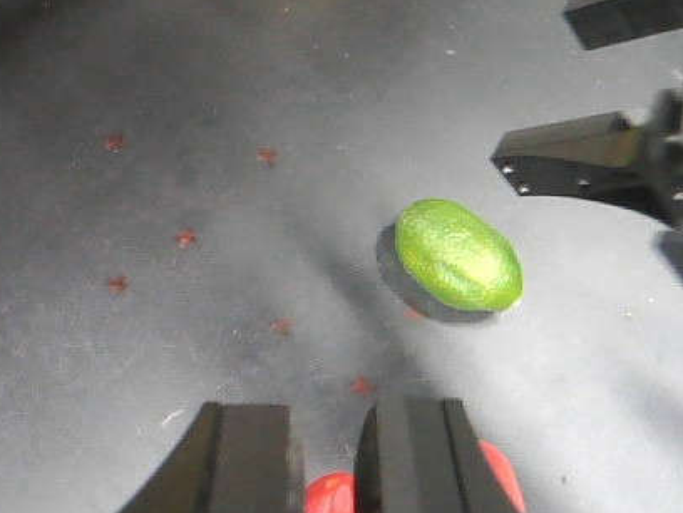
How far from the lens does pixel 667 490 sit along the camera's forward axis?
48.3cm

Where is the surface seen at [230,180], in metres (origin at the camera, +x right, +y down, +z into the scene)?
(-0.070, -0.048, 0.512)

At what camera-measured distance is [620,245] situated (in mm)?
527

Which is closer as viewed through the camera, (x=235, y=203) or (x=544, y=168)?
(x=544, y=168)

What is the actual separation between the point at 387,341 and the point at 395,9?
0.232 metres

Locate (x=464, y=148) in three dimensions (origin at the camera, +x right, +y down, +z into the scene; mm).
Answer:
(80, -71, 537)

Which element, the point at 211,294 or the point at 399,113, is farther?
the point at 399,113

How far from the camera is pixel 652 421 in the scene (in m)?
0.495

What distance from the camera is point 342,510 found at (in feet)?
0.551

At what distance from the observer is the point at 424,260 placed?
1.540 ft

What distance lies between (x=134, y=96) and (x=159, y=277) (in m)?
0.122

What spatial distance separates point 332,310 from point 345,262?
3.2 cm

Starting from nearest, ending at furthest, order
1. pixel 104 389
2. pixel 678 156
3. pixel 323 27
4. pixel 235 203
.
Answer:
pixel 678 156 → pixel 104 389 → pixel 235 203 → pixel 323 27

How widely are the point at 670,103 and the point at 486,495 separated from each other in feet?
0.675

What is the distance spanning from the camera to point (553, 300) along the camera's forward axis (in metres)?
0.511

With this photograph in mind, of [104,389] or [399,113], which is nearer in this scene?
[104,389]

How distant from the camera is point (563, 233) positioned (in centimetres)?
52.6

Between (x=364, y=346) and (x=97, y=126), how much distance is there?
0.705 feet

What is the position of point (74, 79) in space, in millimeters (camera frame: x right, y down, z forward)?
(-170, -113, 522)

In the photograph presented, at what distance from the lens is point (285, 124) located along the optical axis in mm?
528

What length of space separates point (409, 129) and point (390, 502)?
462mm

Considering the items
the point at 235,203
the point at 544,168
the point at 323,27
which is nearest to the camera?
the point at 544,168

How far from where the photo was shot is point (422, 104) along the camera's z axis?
1.783 ft
